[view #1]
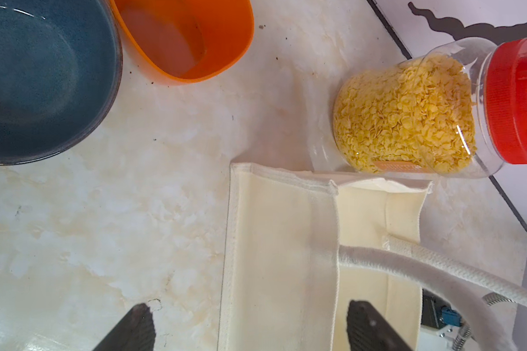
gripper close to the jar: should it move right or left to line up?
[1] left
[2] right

[2]

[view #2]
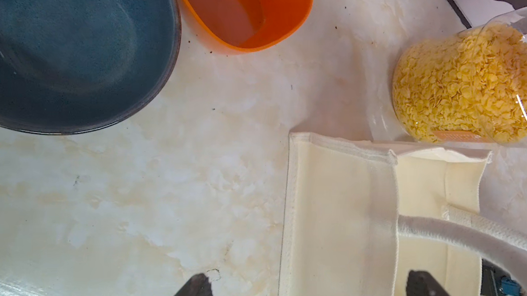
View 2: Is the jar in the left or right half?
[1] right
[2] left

[1]

